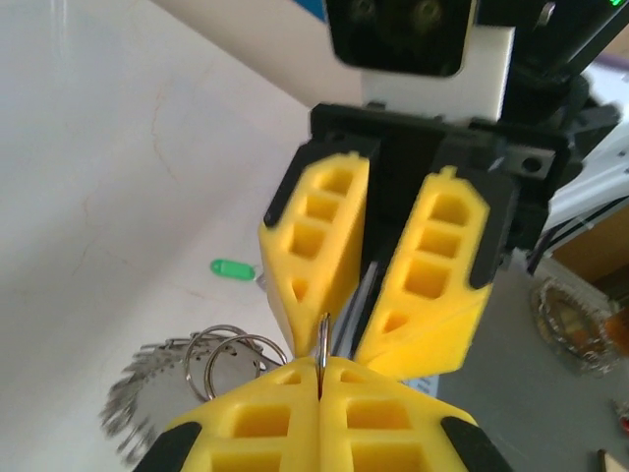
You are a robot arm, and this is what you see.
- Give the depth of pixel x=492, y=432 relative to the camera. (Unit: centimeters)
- Roughly 45.7 cm from the viewpoint.
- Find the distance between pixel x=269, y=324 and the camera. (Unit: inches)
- Somewhere near 16.0 in.
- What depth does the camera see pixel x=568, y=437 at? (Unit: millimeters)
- It's roughly 506 mm from the lens.
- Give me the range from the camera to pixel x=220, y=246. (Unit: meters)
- It's roughly 0.434 m from the lens.
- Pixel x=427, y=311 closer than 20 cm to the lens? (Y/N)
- Y
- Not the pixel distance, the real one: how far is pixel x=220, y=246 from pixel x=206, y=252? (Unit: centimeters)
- I get 1.8 cm.
